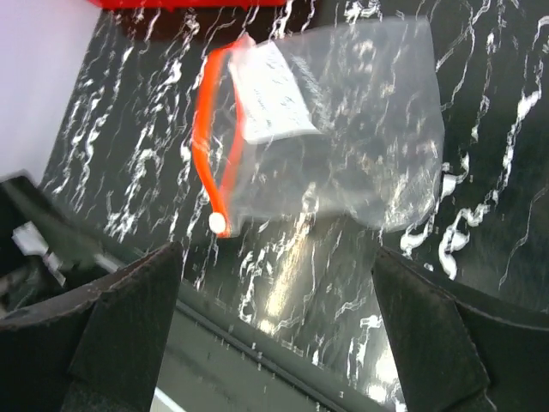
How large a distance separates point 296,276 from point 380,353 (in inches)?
5.15

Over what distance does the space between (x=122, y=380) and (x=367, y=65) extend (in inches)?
16.15

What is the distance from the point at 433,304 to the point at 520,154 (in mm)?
339

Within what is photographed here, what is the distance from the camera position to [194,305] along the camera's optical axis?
0.488m

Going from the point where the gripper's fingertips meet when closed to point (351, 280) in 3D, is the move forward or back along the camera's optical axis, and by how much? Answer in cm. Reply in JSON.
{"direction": "forward", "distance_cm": 25.1}

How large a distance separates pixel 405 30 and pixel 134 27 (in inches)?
18.29

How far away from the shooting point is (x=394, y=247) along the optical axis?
38.4cm

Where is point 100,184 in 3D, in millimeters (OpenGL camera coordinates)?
(-312, 45, -588)

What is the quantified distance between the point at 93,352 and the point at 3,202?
316 mm

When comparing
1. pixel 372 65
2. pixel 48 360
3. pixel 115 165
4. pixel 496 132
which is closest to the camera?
pixel 48 360

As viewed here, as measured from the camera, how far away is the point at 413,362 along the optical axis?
102 mm

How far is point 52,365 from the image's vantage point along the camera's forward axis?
2.58 inches

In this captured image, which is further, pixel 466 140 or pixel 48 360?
pixel 466 140

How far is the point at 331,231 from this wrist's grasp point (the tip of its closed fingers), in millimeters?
275

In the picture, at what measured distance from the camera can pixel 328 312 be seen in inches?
16.06

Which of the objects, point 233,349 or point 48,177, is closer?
point 233,349

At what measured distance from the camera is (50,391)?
66 mm

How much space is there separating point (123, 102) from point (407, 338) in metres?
0.615

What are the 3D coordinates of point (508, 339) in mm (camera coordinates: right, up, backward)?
(42, -24, -61)

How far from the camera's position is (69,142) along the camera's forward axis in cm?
63.4

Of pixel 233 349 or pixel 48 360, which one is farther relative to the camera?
pixel 233 349

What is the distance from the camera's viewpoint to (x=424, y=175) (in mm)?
379

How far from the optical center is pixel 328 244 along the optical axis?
0.415m

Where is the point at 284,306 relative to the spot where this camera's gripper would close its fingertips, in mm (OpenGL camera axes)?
(10, -105, -282)

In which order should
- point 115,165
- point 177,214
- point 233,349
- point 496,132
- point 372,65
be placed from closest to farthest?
point 496,132 < point 372,65 < point 233,349 < point 177,214 < point 115,165

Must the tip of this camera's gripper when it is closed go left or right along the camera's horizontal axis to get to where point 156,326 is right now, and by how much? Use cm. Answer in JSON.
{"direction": "left", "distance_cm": 4.2}

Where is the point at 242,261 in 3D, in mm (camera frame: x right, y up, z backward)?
(-49, -71, -461)
